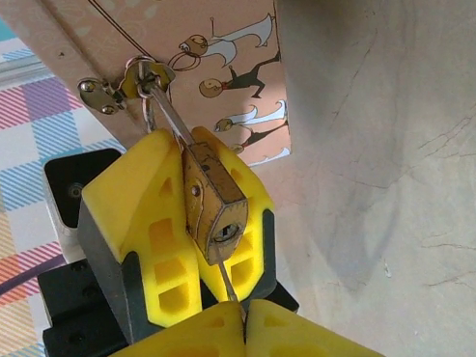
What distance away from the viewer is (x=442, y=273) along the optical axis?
166mm

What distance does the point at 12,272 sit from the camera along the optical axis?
28.80 inches

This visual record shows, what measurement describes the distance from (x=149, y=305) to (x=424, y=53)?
0.128 meters

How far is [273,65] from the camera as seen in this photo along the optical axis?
17.0 cm

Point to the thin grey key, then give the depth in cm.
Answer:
(229, 283), 13.0 cm

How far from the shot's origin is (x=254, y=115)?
0.649 feet

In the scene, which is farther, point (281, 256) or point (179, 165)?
point (281, 256)

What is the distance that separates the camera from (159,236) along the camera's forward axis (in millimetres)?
116

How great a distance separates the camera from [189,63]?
153 mm

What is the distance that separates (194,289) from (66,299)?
0.062m

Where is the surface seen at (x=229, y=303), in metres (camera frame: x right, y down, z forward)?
(-0.002, 0.029, 0.088)

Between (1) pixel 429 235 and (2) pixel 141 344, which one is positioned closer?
(2) pixel 141 344

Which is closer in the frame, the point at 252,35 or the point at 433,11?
the point at 433,11

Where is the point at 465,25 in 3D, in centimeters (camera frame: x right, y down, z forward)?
(7.0, -4.7, 11.5)

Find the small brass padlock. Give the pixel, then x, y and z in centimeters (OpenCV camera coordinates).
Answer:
[213, 202], at (-0.7, 0.6, 10.4)

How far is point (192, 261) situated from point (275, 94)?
0.329 feet

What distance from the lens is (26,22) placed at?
0.115 meters

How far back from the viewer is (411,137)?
157 mm

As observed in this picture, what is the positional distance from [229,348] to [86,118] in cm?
83.3
